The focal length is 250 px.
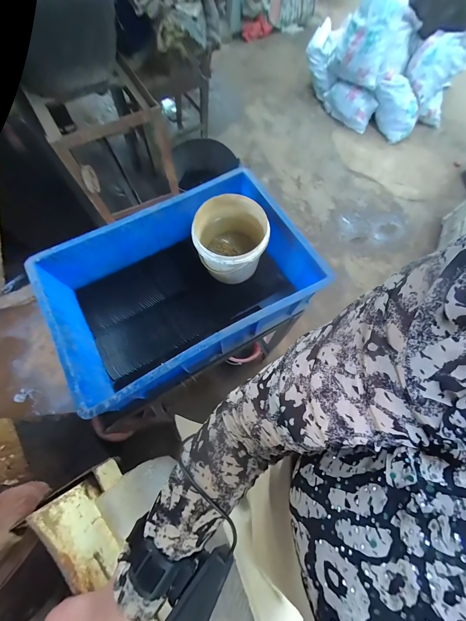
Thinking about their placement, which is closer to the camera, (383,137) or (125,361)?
(125,361)

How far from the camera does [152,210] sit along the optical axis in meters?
0.548

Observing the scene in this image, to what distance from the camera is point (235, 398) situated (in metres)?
0.244

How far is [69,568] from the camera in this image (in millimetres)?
280

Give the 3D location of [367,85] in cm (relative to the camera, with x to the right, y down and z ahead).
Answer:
(109.9, -183.2, 206.8)

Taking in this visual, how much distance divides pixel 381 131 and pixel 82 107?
7.473 ft

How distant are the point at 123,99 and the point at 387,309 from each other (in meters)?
1.842

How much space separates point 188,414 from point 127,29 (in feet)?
5.460

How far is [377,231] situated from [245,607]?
1905 millimetres

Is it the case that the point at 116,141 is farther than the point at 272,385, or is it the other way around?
the point at 116,141

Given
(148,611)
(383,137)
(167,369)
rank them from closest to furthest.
(148,611), (167,369), (383,137)

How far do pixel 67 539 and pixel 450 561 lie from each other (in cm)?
38.5

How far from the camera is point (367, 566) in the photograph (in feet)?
0.486

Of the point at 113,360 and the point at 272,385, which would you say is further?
the point at 113,360

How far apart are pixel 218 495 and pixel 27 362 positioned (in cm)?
136.3

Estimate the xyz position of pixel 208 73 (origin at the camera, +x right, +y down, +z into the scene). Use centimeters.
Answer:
(-12.8, -121.6, 130.4)

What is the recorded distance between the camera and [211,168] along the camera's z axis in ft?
4.766

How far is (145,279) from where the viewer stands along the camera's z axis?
2.148 feet

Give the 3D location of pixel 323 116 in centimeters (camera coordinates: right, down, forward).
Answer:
(78.8, -168.0, 219.7)

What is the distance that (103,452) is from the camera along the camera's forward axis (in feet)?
2.901

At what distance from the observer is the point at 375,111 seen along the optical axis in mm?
2108

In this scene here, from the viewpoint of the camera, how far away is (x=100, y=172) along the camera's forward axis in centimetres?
146.1

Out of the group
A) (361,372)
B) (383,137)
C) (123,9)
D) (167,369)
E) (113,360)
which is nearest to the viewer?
(361,372)
